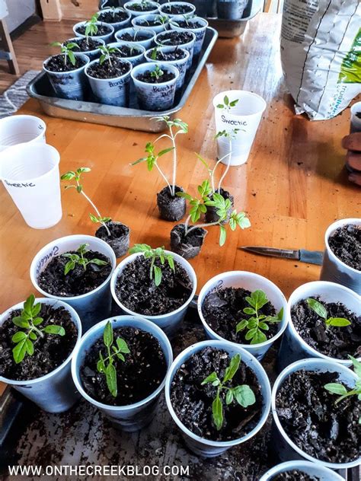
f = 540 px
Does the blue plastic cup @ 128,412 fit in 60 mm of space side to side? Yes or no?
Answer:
No
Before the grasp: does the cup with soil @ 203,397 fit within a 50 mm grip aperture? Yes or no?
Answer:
No
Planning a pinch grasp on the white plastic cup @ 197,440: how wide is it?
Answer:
Approximately 99 mm
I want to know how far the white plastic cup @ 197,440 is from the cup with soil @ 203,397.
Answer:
Approximately 43 mm
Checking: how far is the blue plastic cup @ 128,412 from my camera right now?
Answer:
Approximately 497 mm
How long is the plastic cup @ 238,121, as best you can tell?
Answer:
Approximately 105 mm
